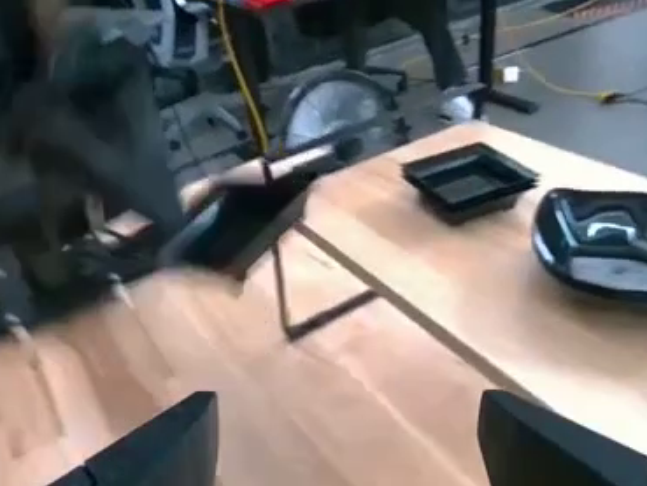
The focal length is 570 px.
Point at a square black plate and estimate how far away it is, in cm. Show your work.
Pixel: (470, 181)
Edges: (424, 196), (522, 166)
Apparent span = √((522 - 424)² + (196 - 166)²) = 102 px
Actual span ≈ 6.2 cm
Depth = focal length × actual span / apparent span = 570 × 6.2 / 102 = 34.6 cm
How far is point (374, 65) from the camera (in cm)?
355.7
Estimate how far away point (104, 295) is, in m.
0.61
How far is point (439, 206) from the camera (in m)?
0.36
